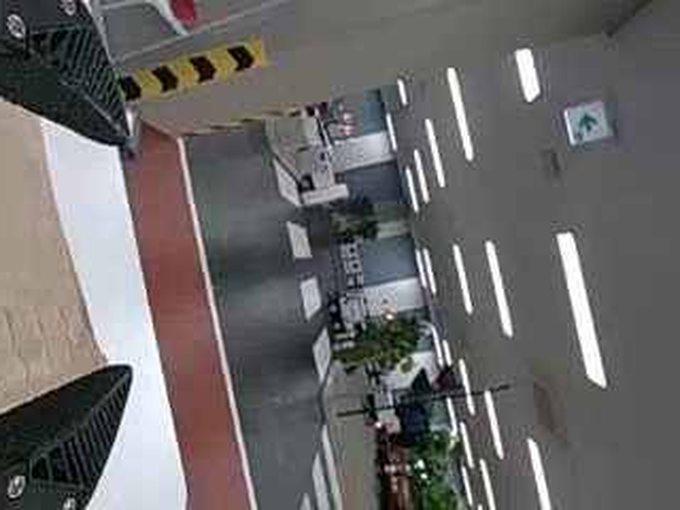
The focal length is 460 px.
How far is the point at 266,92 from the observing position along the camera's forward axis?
2486 mm

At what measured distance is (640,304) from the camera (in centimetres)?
307.6

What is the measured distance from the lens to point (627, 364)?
11.093 feet

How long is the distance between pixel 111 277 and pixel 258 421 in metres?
3.46

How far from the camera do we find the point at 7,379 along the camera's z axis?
1.025 feet

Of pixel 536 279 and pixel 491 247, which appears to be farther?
pixel 491 247

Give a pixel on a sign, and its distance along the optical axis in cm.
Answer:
(589, 124), 286.6 cm

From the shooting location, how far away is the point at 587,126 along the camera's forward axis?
112.92 inches

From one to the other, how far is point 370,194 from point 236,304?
1062.2 cm

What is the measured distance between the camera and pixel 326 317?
8.65 m

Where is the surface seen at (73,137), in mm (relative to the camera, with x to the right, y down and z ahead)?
(-277, -122, 458)

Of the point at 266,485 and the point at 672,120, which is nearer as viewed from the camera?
the point at 672,120

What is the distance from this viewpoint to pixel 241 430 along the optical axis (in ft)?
10.74

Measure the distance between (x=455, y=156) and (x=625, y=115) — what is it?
176.92 inches

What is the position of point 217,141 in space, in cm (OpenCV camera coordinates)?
(-112.9, -104.7, 417.4)

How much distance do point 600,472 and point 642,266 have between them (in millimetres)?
2341

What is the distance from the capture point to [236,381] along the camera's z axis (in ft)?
11.12
